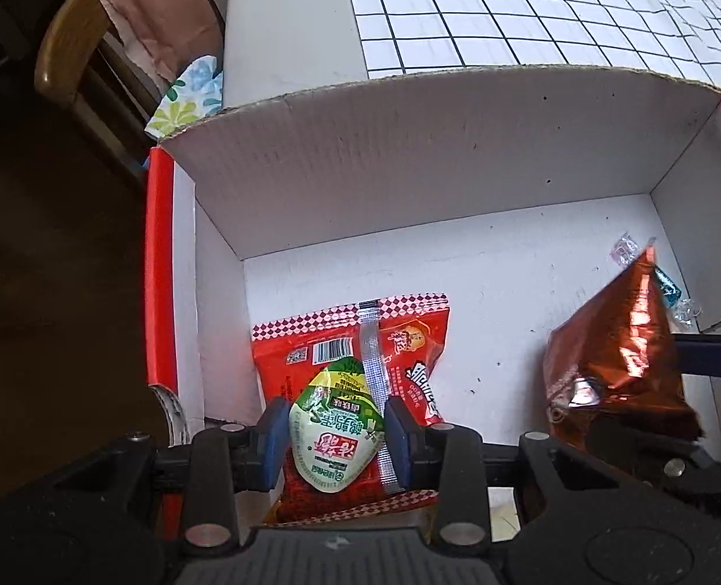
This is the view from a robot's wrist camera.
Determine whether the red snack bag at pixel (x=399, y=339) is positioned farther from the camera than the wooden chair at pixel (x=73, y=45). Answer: Nope
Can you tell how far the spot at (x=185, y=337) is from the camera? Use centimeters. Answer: 13.1 cm
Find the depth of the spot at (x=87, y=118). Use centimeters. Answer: 40.3 cm
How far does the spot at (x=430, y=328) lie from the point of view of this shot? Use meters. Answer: 0.200 m
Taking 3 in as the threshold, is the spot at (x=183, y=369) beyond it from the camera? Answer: Yep
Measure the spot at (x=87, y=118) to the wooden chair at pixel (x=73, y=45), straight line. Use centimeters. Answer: 9.8 cm
